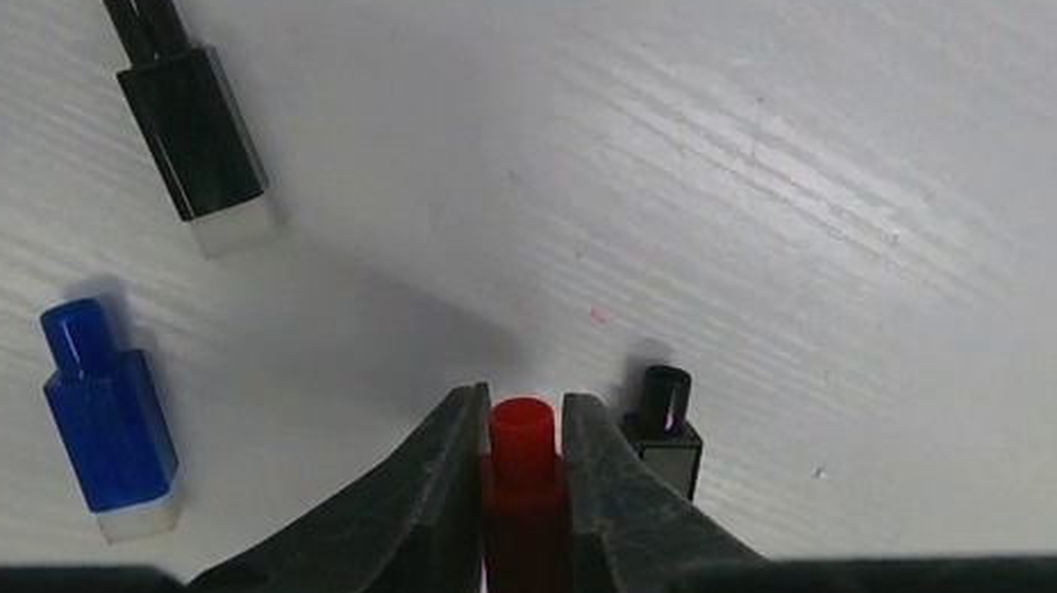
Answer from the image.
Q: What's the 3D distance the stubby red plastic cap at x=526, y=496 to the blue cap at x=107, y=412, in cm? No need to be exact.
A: I get 7 cm.
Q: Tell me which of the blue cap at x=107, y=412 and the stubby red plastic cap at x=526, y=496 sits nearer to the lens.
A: The stubby red plastic cap is closest.
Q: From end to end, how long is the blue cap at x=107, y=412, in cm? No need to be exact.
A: It's 3 cm long.
